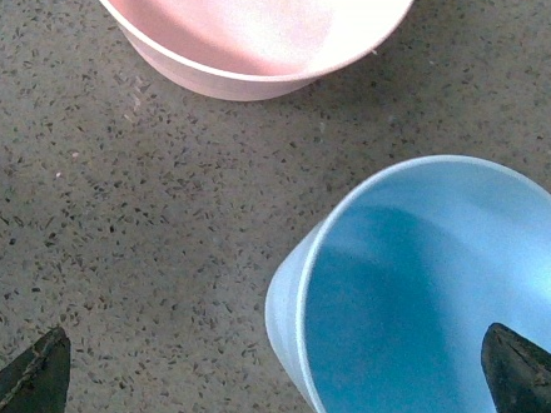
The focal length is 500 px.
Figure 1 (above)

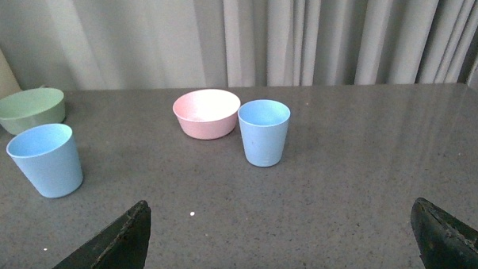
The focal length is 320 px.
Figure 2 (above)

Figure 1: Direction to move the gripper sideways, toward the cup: right.
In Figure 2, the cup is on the left.
